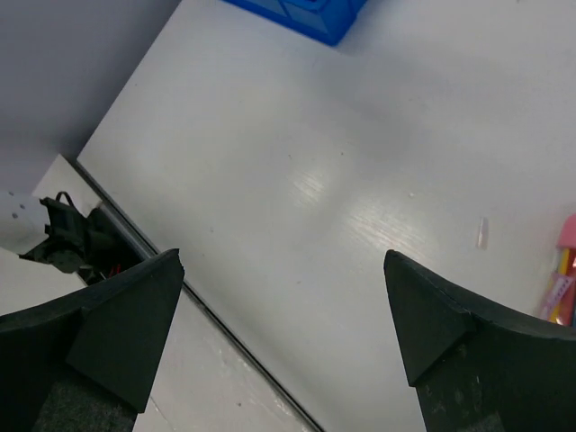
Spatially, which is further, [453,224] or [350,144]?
[350,144]

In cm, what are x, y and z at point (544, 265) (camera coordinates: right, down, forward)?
(24.9, 5.2, 35.1)

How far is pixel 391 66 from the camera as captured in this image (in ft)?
1.556

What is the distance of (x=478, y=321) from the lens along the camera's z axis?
7.6 cm

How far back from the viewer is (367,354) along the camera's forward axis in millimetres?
399

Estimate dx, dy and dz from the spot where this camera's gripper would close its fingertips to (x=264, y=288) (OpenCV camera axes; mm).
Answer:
(-37, 81, 323)

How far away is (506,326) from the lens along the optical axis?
0.234 feet

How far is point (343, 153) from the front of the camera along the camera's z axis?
47.3cm

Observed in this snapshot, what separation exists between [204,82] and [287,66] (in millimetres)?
161

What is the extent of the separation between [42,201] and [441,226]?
1.693ft

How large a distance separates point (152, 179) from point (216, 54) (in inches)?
9.73

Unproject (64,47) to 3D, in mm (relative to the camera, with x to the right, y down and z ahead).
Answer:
(-424, -304, 639)

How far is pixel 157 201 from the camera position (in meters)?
0.595

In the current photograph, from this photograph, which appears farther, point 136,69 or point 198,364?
point 136,69

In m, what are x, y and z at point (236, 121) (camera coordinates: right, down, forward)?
(-0.095, -0.148, 0.564)

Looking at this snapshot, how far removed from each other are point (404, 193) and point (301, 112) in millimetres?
198

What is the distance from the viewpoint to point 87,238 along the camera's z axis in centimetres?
52.9

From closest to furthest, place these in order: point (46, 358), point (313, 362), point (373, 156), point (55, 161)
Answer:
point (46, 358)
point (313, 362)
point (373, 156)
point (55, 161)

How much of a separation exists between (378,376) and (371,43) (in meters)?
0.435

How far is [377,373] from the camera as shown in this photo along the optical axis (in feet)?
1.279

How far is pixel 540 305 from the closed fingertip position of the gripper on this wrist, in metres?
0.305

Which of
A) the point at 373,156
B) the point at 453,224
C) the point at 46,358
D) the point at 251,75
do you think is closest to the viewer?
the point at 46,358

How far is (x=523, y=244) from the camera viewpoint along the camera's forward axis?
362mm

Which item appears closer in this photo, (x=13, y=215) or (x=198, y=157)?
(x=13, y=215)

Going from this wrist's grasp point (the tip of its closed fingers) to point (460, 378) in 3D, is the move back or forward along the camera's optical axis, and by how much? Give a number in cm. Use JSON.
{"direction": "back", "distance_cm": 6.9}

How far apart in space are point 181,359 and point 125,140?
1.371 feet

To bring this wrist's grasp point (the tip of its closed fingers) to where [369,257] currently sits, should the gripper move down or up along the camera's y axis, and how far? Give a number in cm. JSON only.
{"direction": "down", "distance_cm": 3.4}
